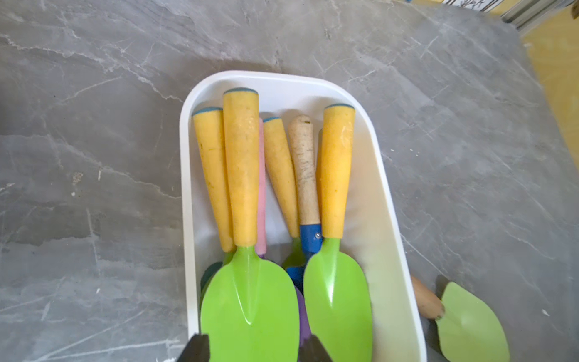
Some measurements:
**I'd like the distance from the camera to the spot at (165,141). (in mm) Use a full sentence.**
Along the camera's viewing axis, the spot at (165,141) is 238 mm out.

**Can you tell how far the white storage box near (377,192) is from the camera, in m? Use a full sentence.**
The distance from the camera to the white storage box near (377,192) is 0.25 m.

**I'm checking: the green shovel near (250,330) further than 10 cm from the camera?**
Yes

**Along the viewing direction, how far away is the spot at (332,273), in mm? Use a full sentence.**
The distance between the lens and the spot at (332,273) is 229 mm.

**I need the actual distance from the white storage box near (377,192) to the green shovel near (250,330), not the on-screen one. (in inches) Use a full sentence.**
The straight-line distance between the white storage box near (377,192) and the green shovel near (250,330) is 6 in.

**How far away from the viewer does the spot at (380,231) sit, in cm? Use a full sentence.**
The spot at (380,231) lies at roughly 24 cm from the camera.

